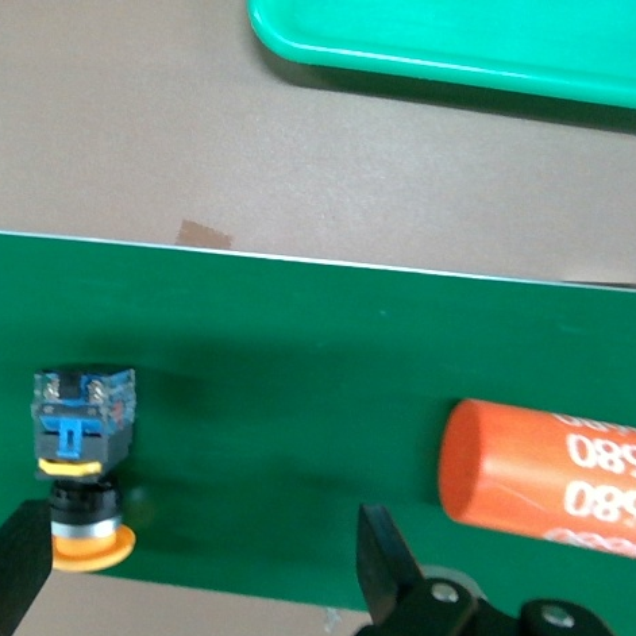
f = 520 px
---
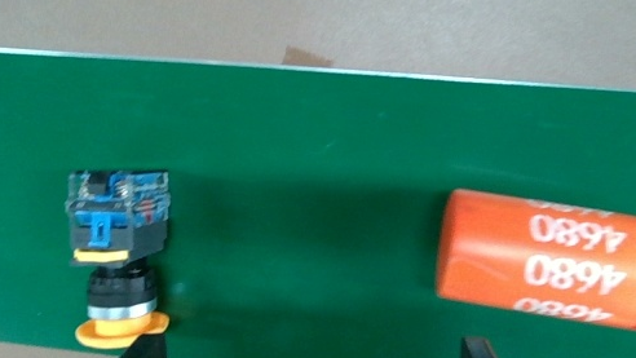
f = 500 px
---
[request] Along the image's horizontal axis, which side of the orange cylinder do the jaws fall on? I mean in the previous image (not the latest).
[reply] left
